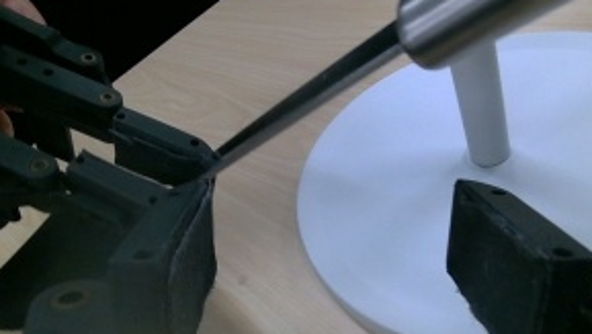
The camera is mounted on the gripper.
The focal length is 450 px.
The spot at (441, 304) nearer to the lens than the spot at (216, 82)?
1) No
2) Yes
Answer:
2)
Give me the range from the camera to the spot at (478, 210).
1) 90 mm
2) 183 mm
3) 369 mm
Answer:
1)
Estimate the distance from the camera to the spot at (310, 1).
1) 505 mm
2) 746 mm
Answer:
1)
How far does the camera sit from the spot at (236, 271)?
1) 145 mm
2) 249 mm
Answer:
2)
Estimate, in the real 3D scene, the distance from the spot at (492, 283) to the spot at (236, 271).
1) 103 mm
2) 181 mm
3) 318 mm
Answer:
2)
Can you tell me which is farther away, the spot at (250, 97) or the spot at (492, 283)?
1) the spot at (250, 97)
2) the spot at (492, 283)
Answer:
1)
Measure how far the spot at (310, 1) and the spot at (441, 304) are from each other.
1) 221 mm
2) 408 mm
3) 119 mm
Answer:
2)
